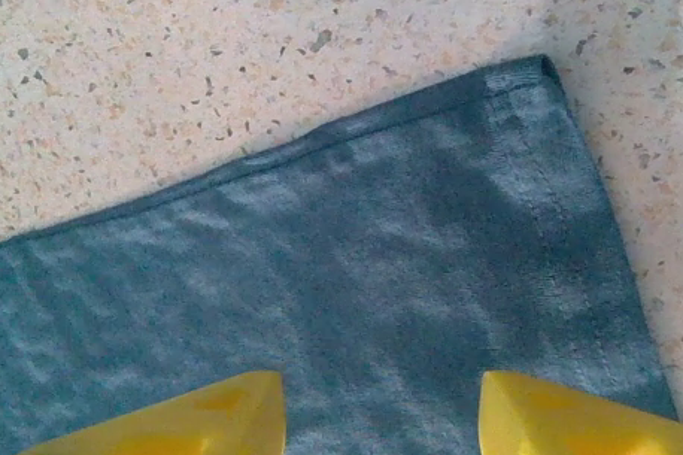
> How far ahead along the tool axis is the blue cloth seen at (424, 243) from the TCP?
6.6 cm
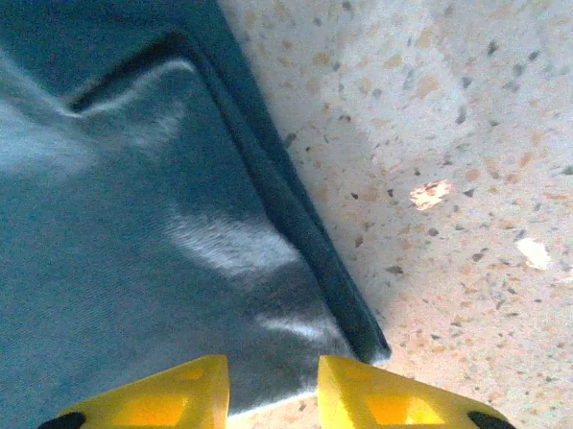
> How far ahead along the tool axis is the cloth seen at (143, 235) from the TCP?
1.5 cm
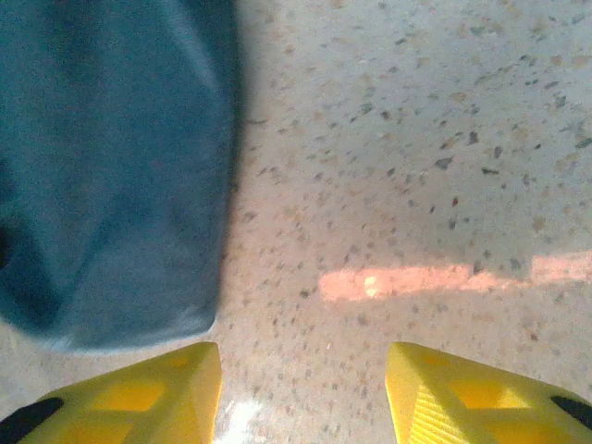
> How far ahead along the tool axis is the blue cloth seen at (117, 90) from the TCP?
6.6 cm
